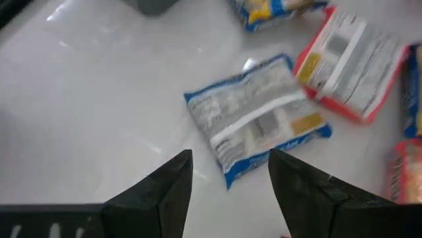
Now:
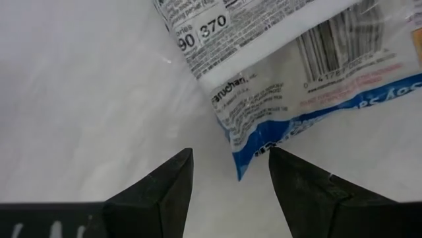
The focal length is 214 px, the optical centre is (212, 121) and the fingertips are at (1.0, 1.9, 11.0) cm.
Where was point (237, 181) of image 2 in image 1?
[226, 191]
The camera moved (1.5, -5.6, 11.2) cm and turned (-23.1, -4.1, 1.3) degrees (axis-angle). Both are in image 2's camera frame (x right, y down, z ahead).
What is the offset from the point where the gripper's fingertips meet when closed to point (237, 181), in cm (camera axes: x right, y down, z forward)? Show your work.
In image 1: (226, 191)
Lens distortion: small
Without the rotation = (226, 191) rotated by (23.1, 4.1, -1.3) degrees = (241, 102)
Shift in y = 102 - 181 = -79 px
Pixels from centre = 102 - 121 = -19 px
Depth = (focal length × move down - pixels from centre × move ahead) / shift = (214 × (-5.6) - (-19) × 11.2) / (-79) = (-1198.4 - (-212.8)) / (-79) = -985.6 / (-79) = 12.5 cm
Right of the camera = (x - centre x) × depth / focal length = (237 - 212) × 12.5 / 214 = 1.5 cm
Down from the camera = (y - centre y) × depth / focal length = (181 - 121) × 12.5 / 214 = 3.5 cm
From the fingertips = (right, down, depth) - fingertips = (1.5, 3.5, 12.5) - (1.0, 1.9, 11.0) = (0.5, 1.6, 1.5) cm
Between the fingers? no
